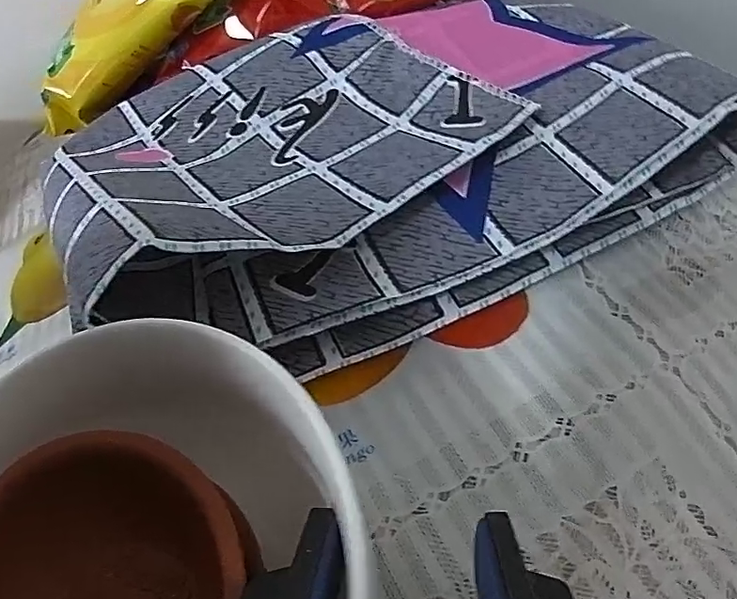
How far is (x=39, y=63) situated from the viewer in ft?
1.27

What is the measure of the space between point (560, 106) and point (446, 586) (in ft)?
0.56

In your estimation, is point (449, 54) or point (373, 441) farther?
point (449, 54)

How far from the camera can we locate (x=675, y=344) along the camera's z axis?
0.16 m

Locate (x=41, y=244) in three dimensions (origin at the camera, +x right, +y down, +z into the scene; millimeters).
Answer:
(-166, -33, 262)

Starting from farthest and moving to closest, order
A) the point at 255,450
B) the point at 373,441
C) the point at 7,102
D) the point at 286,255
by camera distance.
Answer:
the point at 7,102 → the point at 286,255 → the point at 373,441 → the point at 255,450

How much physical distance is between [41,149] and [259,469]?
0.36 metres

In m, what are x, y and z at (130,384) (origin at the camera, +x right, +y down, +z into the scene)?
(-0.059, 0.019, 0.133)

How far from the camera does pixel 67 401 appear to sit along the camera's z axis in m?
0.13

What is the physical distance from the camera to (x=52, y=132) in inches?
12.69

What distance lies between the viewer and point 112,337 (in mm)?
128

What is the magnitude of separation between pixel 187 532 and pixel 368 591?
51 mm

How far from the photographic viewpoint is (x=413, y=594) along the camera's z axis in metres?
0.13

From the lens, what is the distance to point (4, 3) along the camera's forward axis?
34.5 cm

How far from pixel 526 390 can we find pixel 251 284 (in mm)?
89

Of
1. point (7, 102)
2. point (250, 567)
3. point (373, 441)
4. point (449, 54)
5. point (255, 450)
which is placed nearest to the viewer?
point (250, 567)

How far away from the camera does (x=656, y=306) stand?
0.17 metres

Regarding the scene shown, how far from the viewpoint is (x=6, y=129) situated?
404 mm

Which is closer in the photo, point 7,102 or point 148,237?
point 148,237

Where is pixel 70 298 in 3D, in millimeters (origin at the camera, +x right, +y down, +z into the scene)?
(-84, -3, 149)

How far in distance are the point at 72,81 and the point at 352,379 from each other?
27.9 centimetres

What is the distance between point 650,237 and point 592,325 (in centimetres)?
4.6

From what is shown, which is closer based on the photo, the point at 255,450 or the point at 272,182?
the point at 255,450
